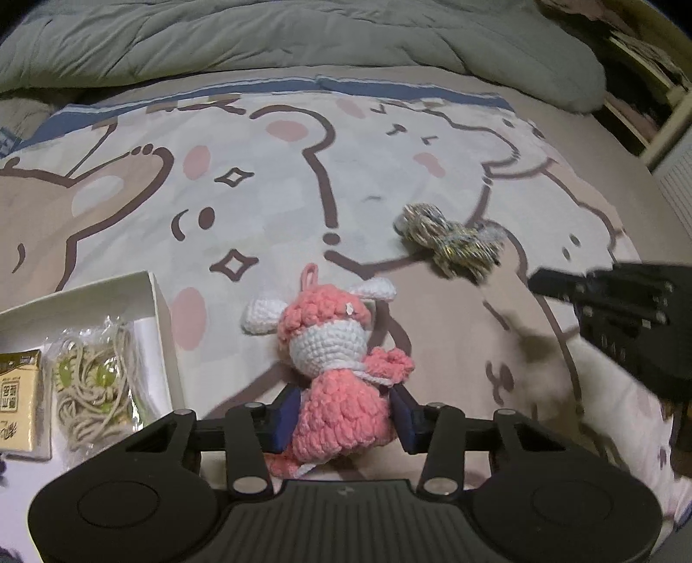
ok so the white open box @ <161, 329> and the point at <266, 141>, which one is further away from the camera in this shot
point at <266, 141>
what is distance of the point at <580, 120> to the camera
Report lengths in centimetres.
67.3
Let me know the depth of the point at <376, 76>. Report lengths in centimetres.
46.0
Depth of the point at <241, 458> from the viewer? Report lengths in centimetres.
7.0
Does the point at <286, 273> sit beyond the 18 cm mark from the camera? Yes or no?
Yes.
